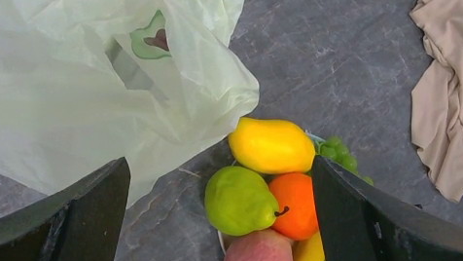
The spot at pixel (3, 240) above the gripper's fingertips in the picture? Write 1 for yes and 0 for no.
0
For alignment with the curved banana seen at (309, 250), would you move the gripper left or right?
right
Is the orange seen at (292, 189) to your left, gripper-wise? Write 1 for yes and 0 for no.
0
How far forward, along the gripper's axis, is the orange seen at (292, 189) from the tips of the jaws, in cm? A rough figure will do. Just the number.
13
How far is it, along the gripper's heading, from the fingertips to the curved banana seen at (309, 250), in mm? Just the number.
82
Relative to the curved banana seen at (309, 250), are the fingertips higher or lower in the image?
higher
